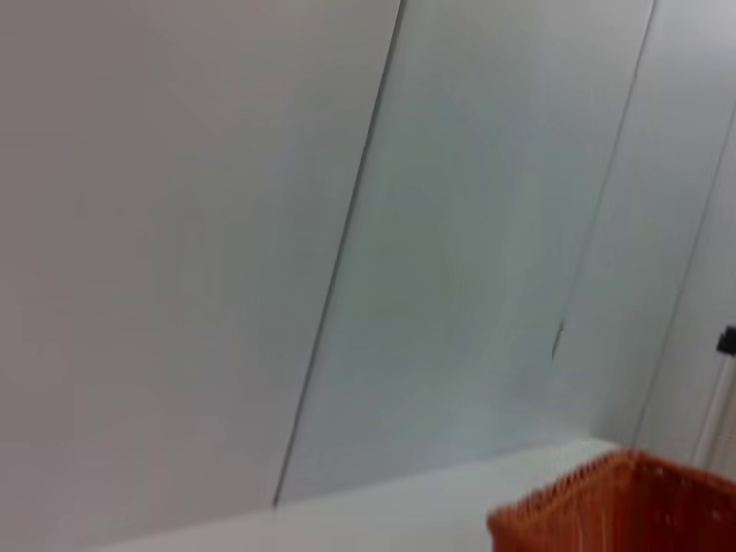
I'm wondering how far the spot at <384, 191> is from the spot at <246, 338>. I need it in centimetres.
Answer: roughly 14.1 cm
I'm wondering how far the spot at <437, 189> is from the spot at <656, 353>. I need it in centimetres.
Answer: roughly 59.6 cm
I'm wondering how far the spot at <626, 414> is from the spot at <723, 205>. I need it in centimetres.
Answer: roughly 33.4 cm
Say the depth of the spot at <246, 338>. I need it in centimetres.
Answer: roughly 42.9 cm
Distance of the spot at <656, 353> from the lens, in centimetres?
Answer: roughly 97.5 cm
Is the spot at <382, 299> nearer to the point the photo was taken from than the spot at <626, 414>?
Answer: yes
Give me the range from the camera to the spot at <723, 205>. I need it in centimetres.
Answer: roughly 101.0 cm
